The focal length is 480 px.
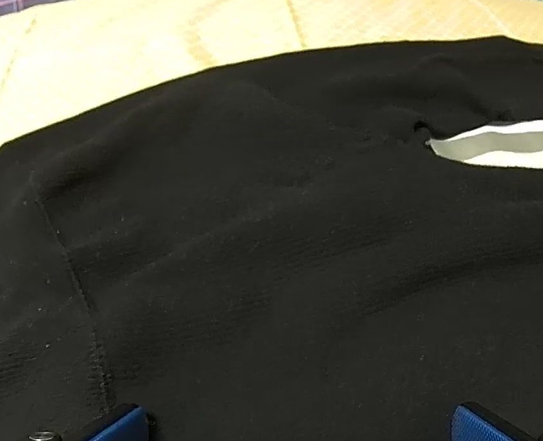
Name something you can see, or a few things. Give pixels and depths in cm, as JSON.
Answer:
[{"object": "yellow quilt", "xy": [128, 34], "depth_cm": 38.6}]

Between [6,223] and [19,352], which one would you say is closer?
[19,352]

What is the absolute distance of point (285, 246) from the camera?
205 mm

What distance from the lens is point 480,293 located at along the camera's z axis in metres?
0.19

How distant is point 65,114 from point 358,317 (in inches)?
9.83

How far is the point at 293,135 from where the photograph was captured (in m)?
0.27

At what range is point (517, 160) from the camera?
0.902 ft

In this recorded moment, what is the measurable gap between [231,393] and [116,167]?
147mm

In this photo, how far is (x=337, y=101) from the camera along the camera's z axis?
307 millimetres

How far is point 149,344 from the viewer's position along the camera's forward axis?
0.554ft

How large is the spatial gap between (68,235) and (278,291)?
10.3cm

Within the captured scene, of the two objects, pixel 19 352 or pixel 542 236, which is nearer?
pixel 19 352

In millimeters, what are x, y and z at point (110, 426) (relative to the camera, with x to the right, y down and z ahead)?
(-43, 52, 113)

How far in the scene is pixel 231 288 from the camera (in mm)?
189

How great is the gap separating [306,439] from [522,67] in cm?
36.7

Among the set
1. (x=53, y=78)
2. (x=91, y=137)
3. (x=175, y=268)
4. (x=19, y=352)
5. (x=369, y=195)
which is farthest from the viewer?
(x=53, y=78)

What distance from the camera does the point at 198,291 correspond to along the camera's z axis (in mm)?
188

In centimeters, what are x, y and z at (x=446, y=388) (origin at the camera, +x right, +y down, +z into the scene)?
(6.2, 5.8, 15.5)
